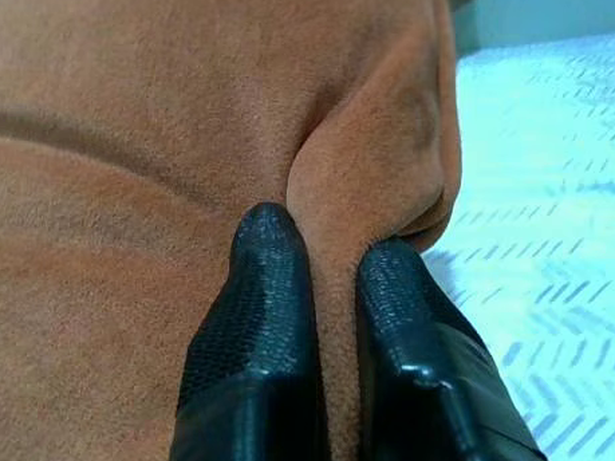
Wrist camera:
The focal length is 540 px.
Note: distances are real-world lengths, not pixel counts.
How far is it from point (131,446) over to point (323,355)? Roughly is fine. 3 cm
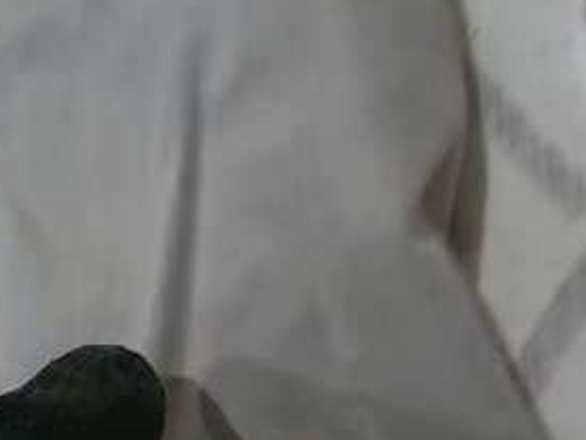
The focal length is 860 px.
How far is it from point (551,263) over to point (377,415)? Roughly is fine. 4 cm
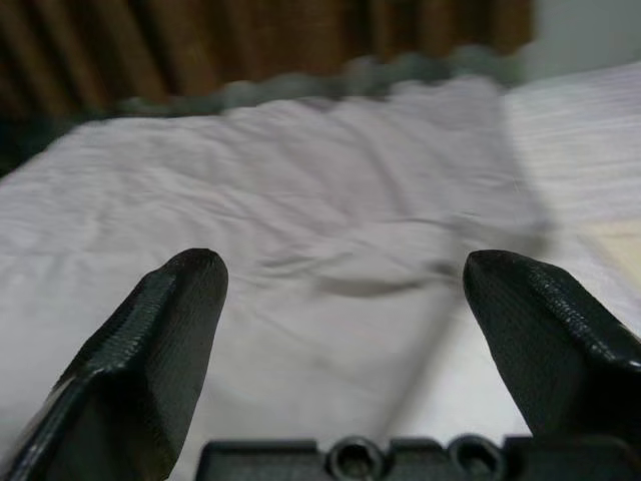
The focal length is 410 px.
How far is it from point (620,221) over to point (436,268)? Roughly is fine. 31 cm
